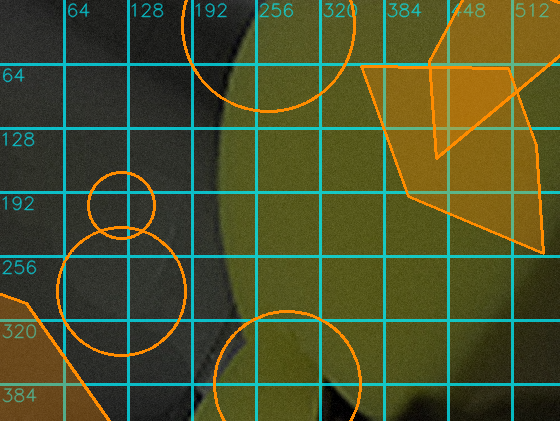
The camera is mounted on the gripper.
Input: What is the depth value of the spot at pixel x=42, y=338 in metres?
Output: Along the camera's viewing axis, the spot at pixel x=42, y=338 is 0.326 meters out.
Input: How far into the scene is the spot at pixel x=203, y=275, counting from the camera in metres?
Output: The spot at pixel x=203, y=275 sits 0.380 meters from the camera.
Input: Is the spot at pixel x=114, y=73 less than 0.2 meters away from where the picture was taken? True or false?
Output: false
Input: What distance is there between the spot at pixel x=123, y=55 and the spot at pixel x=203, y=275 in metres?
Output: The spot at pixel x=123, y=55 and the spot at pixel x=203, y=275 sit about 0.208 meters from each other.
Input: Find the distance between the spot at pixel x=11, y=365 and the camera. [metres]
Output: The range from the camera to the spot at pixel x=11, y=365 is 0.325 meters.
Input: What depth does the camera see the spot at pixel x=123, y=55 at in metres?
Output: The z-distance from the camera to the spot at pixel x=123, y=55 is 0.342 meters.
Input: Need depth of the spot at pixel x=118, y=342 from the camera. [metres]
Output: The distance between the lens and the spot at pixel x=118, y=342 is 0.357 meters.
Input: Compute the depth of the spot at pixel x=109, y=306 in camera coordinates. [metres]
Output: The image puts the spot at pixel x=109, y=306 at a depth of 0.341 meters.
